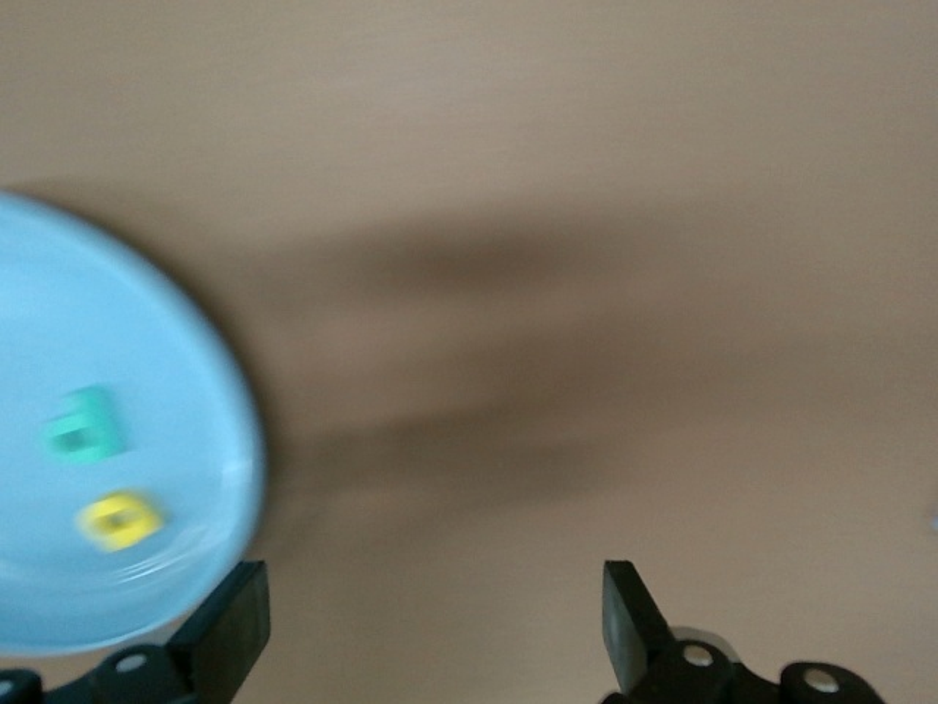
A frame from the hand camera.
As viewed from the wrist camera, by how much is the plate at [134, 323] above or below the gripper's line? Answer: up by 71 millimeters
Checking alignment with the plate at [134, 323]: does the arm go left or right? Answer: left
Distance the end effector must still advance to come level with the plate at [134, 323]? Answer: about 66 millimeters
